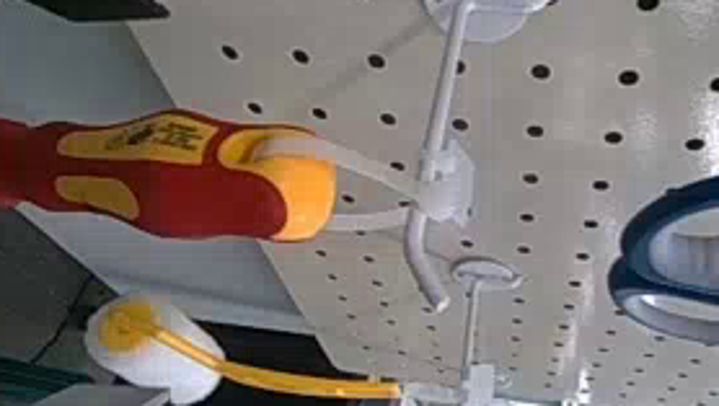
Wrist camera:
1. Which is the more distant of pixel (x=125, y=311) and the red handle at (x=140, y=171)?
pixel (x=125, y=311)
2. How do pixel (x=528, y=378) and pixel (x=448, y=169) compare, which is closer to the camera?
pixel (x=448, y=169)
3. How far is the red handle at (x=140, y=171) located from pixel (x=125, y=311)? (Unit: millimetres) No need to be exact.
173 mm
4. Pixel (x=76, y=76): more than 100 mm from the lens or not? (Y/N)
Y
